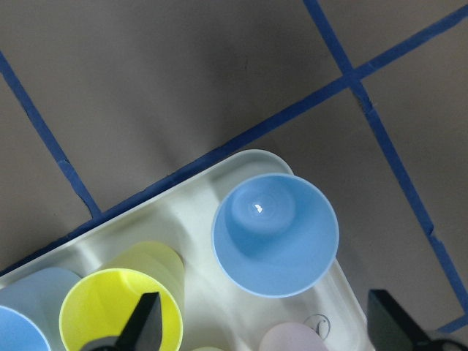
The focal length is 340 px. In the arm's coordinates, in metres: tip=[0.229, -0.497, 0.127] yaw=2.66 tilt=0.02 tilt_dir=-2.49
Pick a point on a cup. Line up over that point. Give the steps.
Cup: at (31, 300)
Where the gripper would land: (250, 231)
Error right in the image ~ -0.150 m
Error up in the image ~ -0.028 m
Image right, in the arm's axes = (cos(yaw), sin(yaw)) = (cos(2.66), sin(2.66)) = (-0.886, 0.463)
Image up, in the arm's axes = (-sin(yaw), cos(yaw)) = (-0.463, -0.886)
Move = error right * image right + error up * image up = -0.150 * (-0.886, 0.463) + (-0.028) * (-0.463, -0.886) = (0.146, -0.045) m
Goal = tip + move = (0.229, -0.497) + (0.146, -0.045) = (0.375, -0.542) m
Length of the move = sqrt(0.146**2 + (-0.045)**2) = 0.153 m
Lined up before the move (within 0.02 m)? 0.153 >= 0.02, so no
